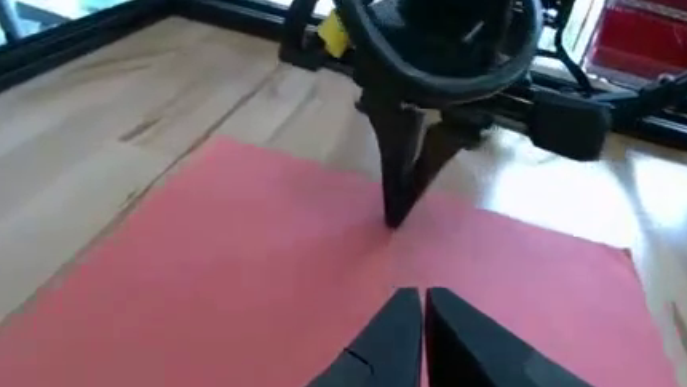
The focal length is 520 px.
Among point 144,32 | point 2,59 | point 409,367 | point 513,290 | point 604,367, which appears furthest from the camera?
point 144,32

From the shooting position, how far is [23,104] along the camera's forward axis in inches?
14.56

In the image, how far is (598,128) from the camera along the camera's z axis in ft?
0.839

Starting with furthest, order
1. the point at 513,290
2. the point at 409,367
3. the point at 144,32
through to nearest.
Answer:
1. the point at 144,32
2. the point at 513,290
3. the point at 409,367

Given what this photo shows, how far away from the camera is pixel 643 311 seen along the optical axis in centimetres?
29.7

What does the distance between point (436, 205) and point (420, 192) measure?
0.042 m

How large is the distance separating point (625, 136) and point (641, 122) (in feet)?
0.070

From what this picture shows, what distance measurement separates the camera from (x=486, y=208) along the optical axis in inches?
14.27

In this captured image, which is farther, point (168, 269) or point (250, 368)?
point (168, 269)

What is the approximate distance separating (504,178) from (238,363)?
266mm

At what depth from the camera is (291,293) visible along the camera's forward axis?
10.27 inches

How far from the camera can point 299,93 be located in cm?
47.0

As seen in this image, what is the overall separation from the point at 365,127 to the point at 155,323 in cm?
25.6

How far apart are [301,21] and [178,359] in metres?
0.188

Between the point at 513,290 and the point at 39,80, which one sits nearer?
the point at 513,290

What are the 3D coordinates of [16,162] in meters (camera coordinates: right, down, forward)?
(-0.190, -0.018, 0.313)

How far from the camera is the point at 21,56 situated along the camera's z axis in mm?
402

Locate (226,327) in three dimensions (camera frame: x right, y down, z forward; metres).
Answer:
(-0.053, 0.061, 0.237)

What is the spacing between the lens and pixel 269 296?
25.7cm

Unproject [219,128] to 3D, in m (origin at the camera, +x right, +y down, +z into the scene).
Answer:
(-0.090, -0.047, 0.390)

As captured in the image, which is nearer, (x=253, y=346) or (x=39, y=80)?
(x=253, y=346)

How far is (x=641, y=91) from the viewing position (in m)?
0.542
